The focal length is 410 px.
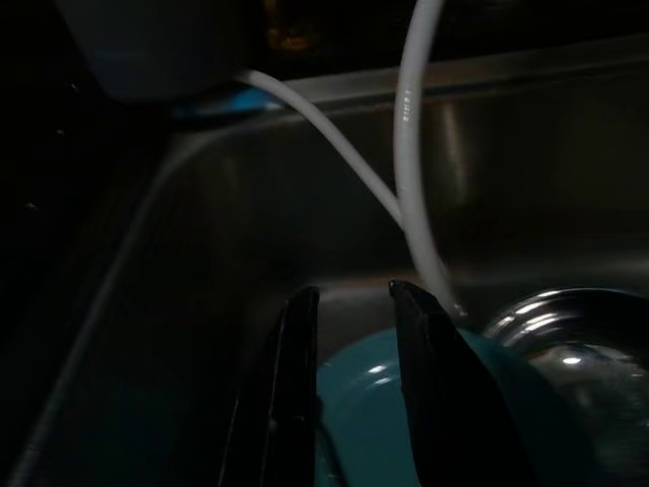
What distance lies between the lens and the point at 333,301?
1.165 ft

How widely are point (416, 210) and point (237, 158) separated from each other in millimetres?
158

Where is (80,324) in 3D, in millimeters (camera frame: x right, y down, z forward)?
(-107, 39, 177)

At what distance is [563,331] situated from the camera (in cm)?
30.6

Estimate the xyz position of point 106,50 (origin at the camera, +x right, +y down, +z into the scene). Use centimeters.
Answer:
(-13.2, -11.1, 24.7)

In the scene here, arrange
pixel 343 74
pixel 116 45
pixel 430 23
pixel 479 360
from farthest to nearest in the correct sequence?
pixel 343 74, pixel 116 45, pixel 430 23, pixel 479 360

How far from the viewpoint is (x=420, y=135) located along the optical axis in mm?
168

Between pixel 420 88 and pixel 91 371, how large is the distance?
18.3cm

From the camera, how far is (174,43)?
0.240 meters

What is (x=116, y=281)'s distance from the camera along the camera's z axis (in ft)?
0.654

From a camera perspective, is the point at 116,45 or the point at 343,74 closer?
the point at 116,45

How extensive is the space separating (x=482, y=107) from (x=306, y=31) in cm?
13.6

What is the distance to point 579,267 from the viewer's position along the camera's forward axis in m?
0.360

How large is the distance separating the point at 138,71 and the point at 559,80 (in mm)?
275

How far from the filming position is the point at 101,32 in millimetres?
240

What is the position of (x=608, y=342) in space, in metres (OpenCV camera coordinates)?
(0.208, 0.080, 0.298)

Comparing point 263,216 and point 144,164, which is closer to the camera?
point 144,164

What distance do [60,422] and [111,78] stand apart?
203 millimetres

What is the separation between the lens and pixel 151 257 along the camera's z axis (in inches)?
8.93

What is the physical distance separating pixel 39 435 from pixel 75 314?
0.049 m

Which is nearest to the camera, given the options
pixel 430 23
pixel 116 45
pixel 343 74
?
pixel 430 23

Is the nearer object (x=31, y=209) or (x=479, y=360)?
(x=479, y=360)

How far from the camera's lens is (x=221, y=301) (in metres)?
0.295
